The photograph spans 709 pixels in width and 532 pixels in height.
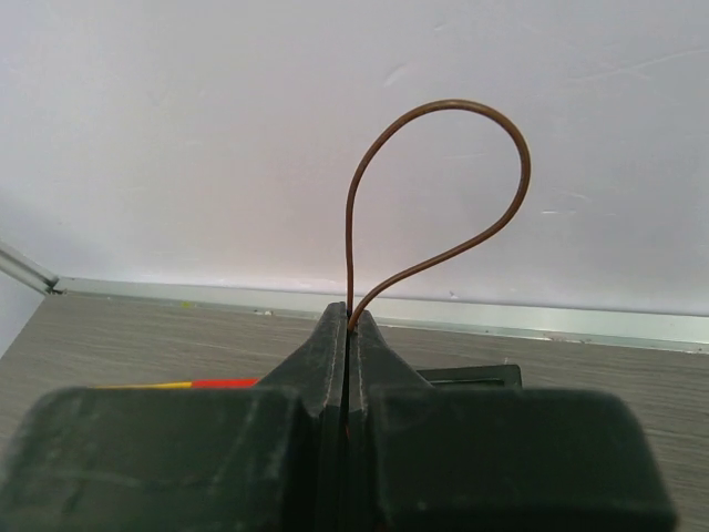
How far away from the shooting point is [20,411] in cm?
51.0

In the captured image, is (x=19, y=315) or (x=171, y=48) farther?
(x=19, y=315)

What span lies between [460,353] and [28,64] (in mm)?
376

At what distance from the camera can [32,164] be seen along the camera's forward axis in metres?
0.40

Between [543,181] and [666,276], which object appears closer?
[543,181]

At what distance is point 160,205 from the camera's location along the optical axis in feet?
1.32

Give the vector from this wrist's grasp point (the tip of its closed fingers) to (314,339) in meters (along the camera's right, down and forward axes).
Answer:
(-0.008, 0.001, -0.039)

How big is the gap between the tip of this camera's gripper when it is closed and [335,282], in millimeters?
278

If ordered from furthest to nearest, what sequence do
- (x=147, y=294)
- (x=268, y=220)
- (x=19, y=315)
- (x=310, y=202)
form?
(x=19, y=315) > (x=147, y=294) > (x=268, y=220) > (x=310, y=202)

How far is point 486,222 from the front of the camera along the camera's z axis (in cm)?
29.4

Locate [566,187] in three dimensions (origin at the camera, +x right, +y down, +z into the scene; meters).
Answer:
(0.122, -0.045, 0.250)

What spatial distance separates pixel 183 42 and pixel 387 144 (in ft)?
0.42

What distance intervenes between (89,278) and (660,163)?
0.70 metres

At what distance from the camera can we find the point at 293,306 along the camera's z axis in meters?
0.46

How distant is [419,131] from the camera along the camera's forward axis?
245 millimetres

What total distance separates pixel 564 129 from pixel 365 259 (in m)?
0.20

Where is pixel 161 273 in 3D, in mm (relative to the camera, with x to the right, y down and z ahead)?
(-243, 10, 539)

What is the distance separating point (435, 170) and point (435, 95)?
0.171 ft

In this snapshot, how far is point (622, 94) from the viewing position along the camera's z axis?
19.6 centimetres

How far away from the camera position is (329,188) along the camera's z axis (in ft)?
1.02

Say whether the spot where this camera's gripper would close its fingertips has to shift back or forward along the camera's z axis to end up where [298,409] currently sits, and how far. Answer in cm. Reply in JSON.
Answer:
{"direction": "back", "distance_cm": 10.9}

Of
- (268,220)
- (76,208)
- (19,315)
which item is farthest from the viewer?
(19,315)

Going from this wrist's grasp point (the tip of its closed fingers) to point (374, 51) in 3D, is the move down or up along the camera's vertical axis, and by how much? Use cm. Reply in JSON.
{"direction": "up", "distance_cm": 12.4}

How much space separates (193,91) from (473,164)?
179mm

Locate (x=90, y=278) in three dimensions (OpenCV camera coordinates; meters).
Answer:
(-0.395, 0.020, 0.639)

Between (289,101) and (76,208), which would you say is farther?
(76,208)

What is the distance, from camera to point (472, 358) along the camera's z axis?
34.7cm
